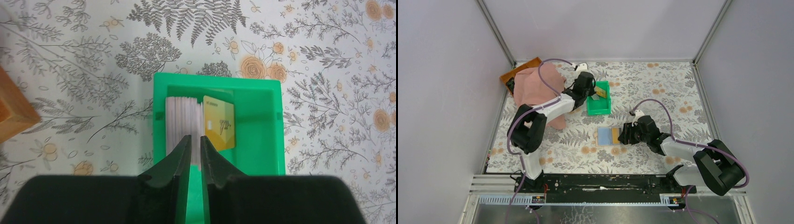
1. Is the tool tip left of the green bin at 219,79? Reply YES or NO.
YES.
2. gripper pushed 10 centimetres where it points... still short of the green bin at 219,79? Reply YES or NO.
NO.
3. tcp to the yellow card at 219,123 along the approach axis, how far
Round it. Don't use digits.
Five centimetres.
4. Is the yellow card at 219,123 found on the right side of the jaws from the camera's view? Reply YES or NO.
YES.
